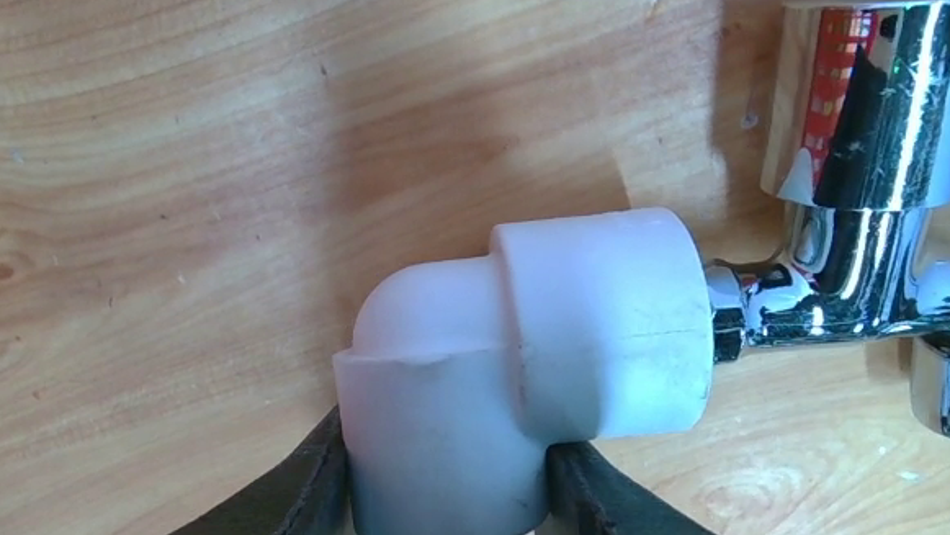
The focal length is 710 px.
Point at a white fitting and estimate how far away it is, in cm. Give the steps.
Position in the image: (533, 346)
Edge pixels: (341, 407), (712, 357)
Apparent size = √((712 − 341)² + (407 − 357)²) = 374 px
Actual size ≈ 5.7 cm
Depth = focal length × actual size ÷ apparent size = 710 × 5.7 ÷ 374 = 10.8 cm
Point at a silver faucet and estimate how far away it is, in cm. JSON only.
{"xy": [895, 58], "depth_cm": 9.8}
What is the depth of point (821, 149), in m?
0.107
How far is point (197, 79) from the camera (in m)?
0.122
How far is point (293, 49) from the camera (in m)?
0.119
